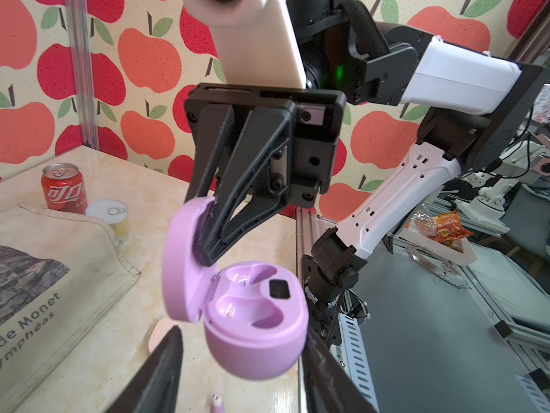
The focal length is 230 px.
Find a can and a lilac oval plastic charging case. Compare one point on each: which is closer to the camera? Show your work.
Can: at (63, 186), depth ≈ 42.3 cm
Lilac oval plastic charging case: at (249, 298), depth ≈ 9.2 cm
Depths: 9.2 < 42.3
Answer: lilac oval plastic charging case
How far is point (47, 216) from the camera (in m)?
0.432
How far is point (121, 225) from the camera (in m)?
0.457
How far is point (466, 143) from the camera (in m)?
0.316
